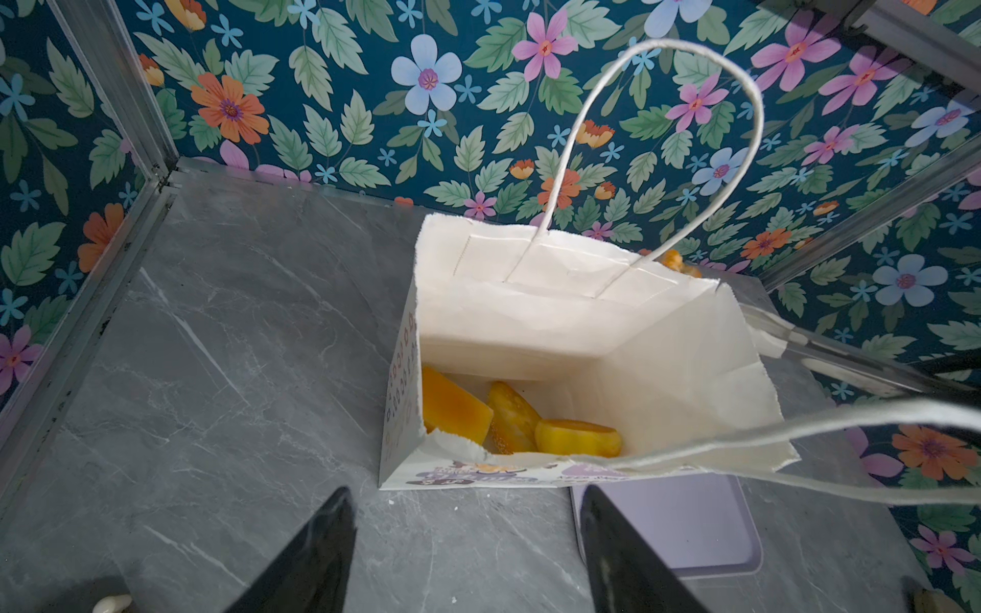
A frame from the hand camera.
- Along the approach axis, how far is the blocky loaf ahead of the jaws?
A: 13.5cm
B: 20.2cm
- B
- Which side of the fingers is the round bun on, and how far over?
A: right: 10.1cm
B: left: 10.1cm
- A
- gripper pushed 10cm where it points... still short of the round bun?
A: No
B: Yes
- B
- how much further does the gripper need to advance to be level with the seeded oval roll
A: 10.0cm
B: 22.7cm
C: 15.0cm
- B
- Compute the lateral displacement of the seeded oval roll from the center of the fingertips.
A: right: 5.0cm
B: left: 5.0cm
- A
